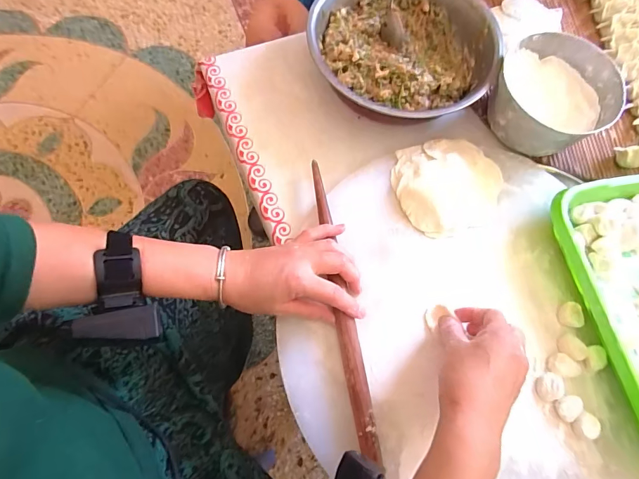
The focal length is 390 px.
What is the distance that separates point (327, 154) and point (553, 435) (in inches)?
15.65

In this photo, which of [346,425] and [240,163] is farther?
[240,163]

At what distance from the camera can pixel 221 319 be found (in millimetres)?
545

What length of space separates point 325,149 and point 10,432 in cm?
41.2

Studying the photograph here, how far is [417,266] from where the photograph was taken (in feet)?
1.480

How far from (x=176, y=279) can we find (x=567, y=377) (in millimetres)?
410

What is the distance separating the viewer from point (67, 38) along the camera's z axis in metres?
1.320

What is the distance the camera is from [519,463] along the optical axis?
15.05 inches

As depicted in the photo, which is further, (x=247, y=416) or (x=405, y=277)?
(x=247, y=416)

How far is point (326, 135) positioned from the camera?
20.54 inches

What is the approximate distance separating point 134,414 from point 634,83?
30.13 inches

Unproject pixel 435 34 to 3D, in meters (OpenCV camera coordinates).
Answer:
(0.166, -0.295, 0.563)

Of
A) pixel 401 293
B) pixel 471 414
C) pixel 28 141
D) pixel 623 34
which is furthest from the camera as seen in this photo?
pixel 28 141

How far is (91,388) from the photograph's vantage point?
0.407 m

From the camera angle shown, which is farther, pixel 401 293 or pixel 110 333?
pixel 401 293

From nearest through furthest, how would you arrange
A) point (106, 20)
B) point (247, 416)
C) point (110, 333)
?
point (110, 333), point (247, 416), point (106, 20)

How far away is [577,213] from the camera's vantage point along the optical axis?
1.529ft

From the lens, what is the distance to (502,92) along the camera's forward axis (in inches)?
18.41

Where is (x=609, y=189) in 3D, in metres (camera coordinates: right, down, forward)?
(0.355, -0.061, 0.480)

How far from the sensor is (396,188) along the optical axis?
473 millimetres

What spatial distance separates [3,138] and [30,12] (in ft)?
1.595

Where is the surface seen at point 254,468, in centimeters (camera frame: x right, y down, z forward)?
(-7.8, 27.7, 47.4)

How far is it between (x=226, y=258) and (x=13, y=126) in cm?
120.1
